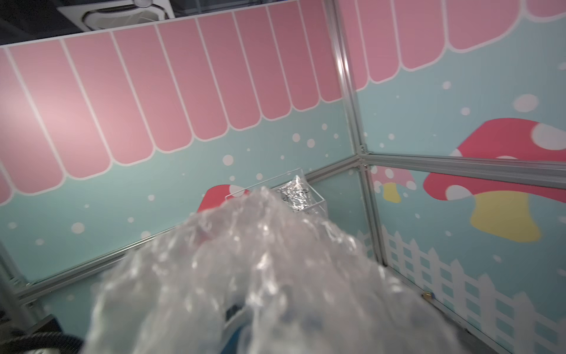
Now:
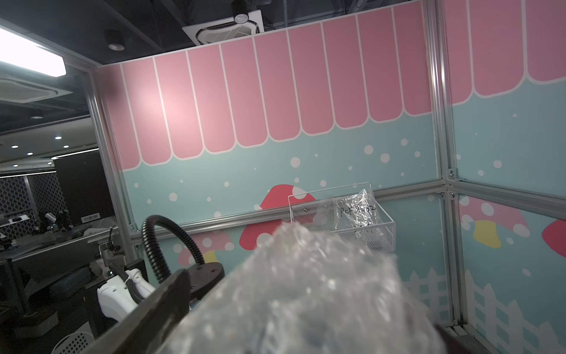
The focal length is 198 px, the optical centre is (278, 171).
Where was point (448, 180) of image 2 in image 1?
[361, 154]
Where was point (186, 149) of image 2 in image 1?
[86, 165]
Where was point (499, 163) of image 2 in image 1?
[392, 135]
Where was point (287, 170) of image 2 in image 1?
[220, 170]
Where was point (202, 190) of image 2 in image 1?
[119, 211]
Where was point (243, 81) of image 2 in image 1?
[152, 76]
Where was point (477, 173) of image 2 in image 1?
[380, 146]
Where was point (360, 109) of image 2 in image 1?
[283, 99]
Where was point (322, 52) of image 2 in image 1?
[238, 43]
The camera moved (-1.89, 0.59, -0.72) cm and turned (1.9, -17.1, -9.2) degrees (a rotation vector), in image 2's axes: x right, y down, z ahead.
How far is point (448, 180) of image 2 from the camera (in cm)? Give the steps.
Same point in image 1: (361, 154)
Lens distortion: small
Corrected for the turn = (361, 154) rotated by (-1.9, 17.1, 9.2) degrees = (444, 179)
Shift in x = 444 - 448 = -4 px, too small to triangulate
Depth by eye ~ 58.3 cm
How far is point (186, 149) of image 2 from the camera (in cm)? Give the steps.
Same point in image 1: (86, 165)
Lens distortion: small
Corrected for the turn = (86, 165) rotated by (-1.9, 17.1, 9.2) degrees = (179, 152)
Shift in x = 179 - 186 = -7 px, too small to triangulate
Depth by eye ~ 62.9 cm
